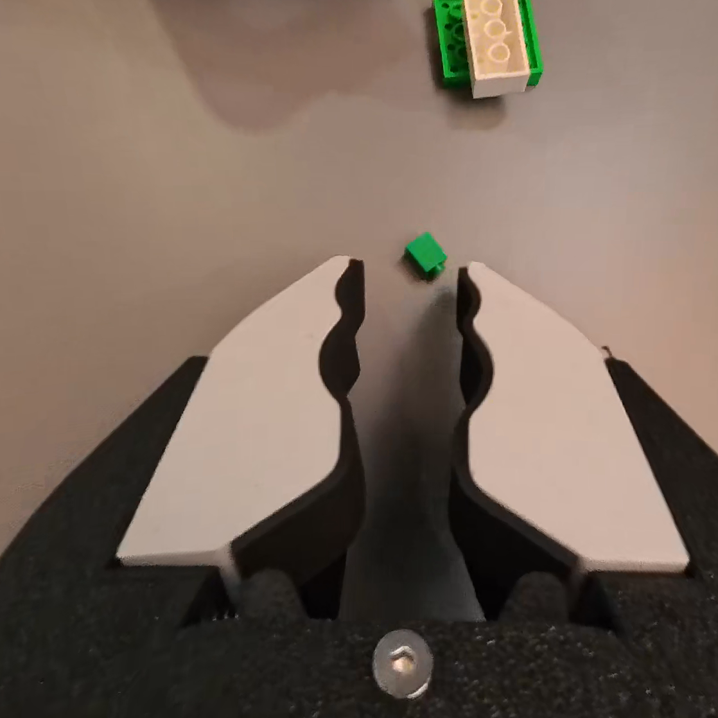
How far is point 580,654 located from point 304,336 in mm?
66

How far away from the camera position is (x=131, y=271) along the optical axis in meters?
0.153

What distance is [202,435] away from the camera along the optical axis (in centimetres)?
8.2

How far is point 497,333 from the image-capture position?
97 millimetres

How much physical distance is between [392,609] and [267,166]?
0.129 m

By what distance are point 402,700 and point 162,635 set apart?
0.026m

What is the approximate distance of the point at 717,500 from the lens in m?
0.067

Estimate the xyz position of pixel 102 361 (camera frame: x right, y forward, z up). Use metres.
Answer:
(-0.069, 0.150, 0.001)

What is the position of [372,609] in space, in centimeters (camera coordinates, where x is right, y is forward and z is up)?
(0.5, 14.1, -6.3)

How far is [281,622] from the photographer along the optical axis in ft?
0.196

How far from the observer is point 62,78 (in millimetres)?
160

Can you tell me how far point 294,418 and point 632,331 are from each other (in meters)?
0.113

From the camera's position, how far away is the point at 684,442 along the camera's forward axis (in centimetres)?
7.5

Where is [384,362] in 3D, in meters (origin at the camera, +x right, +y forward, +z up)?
(0.008, 0.148, 0.000)

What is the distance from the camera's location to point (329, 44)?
160 mm

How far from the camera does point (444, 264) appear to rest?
14.9cm
